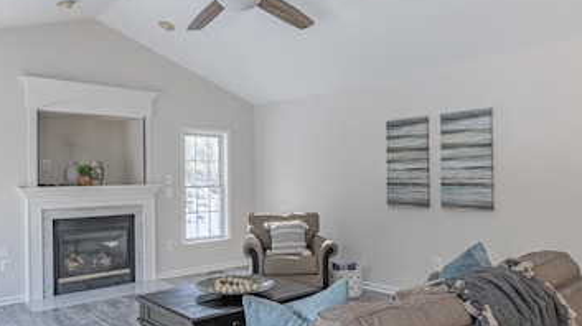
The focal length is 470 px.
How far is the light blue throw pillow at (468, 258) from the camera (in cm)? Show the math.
Edge pixels: (438, 276), (490, 258)
Real size ≈ 28.3 cm
Size in pixels = √((490 - 438)² + (276 - 258)²) = 55 px
Distance = focal length · real size / size in pixels = 470 · 28.3 / 55 = 241.8 cm
